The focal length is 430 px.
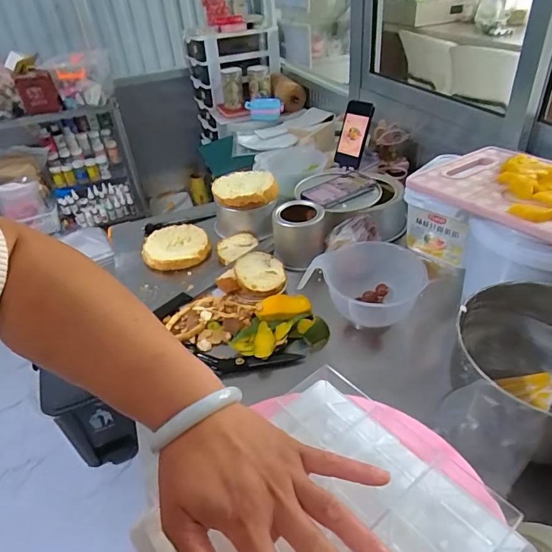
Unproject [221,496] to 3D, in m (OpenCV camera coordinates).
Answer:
(-0.034, 0.140, 0.272)

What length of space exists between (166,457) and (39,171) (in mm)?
1622

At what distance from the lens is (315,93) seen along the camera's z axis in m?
1.531

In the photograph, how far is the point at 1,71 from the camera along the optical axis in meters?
1.460

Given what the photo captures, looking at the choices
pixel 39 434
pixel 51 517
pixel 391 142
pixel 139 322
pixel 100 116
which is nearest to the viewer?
pixel 139 322

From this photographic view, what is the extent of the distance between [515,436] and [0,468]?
4.846 feet

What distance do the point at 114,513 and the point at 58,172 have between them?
1231 mm

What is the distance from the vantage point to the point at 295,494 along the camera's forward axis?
0.938 ft

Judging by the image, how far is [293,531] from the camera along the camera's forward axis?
269 mm

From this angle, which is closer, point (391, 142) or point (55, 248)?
point (55, 248)

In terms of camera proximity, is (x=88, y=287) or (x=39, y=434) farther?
(x=39, y=434)

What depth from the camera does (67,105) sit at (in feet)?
4.901

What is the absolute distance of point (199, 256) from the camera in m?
0.862

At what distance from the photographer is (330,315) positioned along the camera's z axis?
29.09 inches

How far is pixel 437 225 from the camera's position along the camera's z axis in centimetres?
79.0

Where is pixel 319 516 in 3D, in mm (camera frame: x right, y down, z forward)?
(28, 157, 280)

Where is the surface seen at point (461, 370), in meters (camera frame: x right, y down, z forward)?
(0.214, 0.110, 0.497)

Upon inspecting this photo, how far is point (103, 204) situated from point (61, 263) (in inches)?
57.59

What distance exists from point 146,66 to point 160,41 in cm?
15.1

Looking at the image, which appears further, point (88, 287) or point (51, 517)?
point (51, 517)

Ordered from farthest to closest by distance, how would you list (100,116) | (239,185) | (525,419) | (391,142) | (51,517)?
1. (100,116)
2. (51,517)
3. (391,142)
4. (239,185)
5. (525,419)

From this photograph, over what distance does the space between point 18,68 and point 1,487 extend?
1.327m

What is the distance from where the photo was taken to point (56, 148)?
67.64 inches
